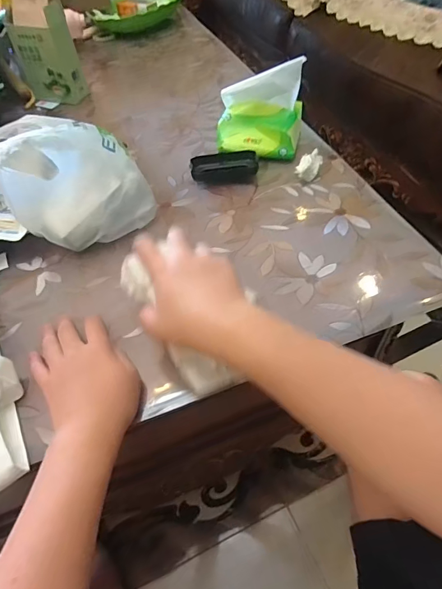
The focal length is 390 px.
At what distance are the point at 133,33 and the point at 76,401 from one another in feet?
3.69

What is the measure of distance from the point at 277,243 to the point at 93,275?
26.6cm

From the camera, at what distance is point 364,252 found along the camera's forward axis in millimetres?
525

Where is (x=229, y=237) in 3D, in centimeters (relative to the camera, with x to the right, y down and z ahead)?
(1.2, -8.4, 57.0)

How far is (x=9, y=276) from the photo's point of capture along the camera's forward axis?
556 millimetres

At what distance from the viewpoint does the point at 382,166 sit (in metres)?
1.19

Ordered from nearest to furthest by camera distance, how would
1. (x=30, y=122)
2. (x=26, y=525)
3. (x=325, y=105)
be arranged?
(x=26, y=525) → (x=30, y=122) → (x=325, y=105)

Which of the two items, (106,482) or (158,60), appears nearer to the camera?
(106,482)

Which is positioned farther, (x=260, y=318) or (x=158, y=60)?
(x=158, y=60)

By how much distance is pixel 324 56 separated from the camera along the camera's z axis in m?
1.23

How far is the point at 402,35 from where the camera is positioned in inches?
42.82

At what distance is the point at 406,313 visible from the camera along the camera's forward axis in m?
0.46

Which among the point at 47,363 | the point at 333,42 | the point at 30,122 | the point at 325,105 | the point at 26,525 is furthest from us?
the point at 325,105

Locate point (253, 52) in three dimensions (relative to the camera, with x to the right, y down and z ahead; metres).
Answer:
(0.142, -1.065, 1.712)

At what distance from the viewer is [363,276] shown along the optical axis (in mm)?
492

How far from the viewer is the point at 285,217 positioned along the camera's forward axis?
0.58 metres

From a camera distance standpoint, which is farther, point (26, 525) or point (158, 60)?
point (158, 60)

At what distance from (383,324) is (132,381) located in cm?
29.3

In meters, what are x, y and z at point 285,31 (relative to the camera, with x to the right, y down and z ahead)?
(0.240, -0.974, 1.441)

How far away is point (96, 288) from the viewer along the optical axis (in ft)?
1.77

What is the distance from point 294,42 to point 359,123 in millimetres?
479

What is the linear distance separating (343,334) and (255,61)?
5.339 ft

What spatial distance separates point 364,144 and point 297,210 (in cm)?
80.9
